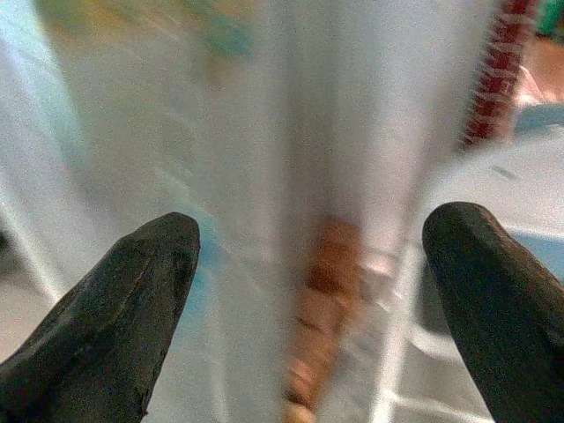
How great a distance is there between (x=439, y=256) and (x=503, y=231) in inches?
0.63

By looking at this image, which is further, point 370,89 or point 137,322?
point 370,89

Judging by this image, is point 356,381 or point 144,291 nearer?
point 144,291

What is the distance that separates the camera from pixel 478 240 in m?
0.08

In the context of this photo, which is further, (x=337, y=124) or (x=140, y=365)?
(x=337, y=124)

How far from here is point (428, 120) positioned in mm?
850

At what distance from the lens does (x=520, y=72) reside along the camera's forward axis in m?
0.71

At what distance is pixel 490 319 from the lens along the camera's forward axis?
0.07m

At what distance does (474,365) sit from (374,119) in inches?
34.22

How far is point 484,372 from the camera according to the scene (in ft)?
0.24

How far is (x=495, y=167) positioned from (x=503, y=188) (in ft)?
0.11

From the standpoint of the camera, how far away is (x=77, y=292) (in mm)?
64

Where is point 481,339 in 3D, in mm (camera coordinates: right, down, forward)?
(42, 27, 73)

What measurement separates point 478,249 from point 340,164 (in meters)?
0.91

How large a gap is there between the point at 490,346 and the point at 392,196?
3.043 feet

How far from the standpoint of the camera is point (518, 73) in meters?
0.71

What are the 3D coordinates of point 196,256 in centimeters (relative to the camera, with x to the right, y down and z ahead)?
(-2.2, 1.3, 9.4)

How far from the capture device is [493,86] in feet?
2.42

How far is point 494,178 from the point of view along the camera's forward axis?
0.34 m

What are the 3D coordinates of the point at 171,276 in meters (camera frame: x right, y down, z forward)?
(-0.025, 0.015, 0.080)

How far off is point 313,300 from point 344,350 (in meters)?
0.20
